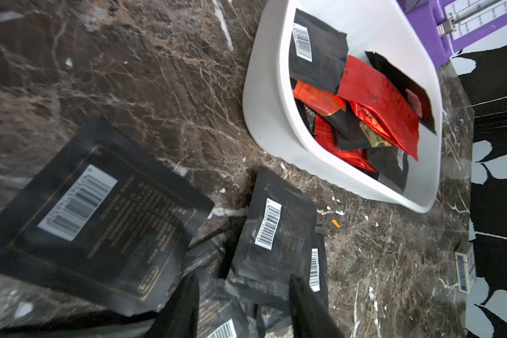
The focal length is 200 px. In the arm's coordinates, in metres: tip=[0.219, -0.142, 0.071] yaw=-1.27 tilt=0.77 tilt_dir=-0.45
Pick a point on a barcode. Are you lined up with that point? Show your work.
Barcode: pixel (67, 218)
Where the gripper would land if lowered vertically: (204, 253)
Offset right in the picture: about -0.075 m
Offset up in the picture: about 0.029 m
Picture right, in the arm's axes = (cos(yaw), sin(yaw)) = (cos(-1.27), sin(-1.27)) = (0.296, -0.955)
Picture up, in the arm's axes = (-sin(yaw), cos(yaw)) = (0.955, 0.296)
Move = offset right * picture right + offset up * picture up = -0.075 * (0.296, -0.955) + 0.029 * (0.955, 0.296) = (0.005, 0.080) m
Goal = tip + move = (0.219, -0.142) + (0.005, 0.080) = (0.224, -0.062) m
Length of the move = sqrt(0.005^2 + 0.080^2) = 0.080 m
Lined up (within 0.02 m)? 0.080 >= 0.02, so no
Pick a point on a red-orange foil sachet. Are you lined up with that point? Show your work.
Red-orange foil sachet: pixel (365, 88)
Where the gripper would land if lowered vertically: (204, 253)
Offset right in the picture: about 0.133 m
Offset up in the picture: about 0.127 m
Picture right, in the arm's axes = (cos(yaw), sin(yaw)) = (cos(-1.27), sin(-1.27)) = (0.296, -0.955)
Picture up, in the arm's axes = (-sin(yaw), cos(yaw)) = (0.955, 0.296)
Move = offset right * picture right + offset up * picture up = 0.133 * (0.296, -0.955) + 0.127 * (0.955, 0.296) = (0.161, -0.089) m
Goal = tip + move = (0.219, -0.142) + (0.161, -0.089) = (0.380, -0.231) m
Length of the move = sqrt(0.161^2 + (-0.089)^2) = 0.184 m
Lined up (within 0.02 m)? 0.184 >= 0.02, so no
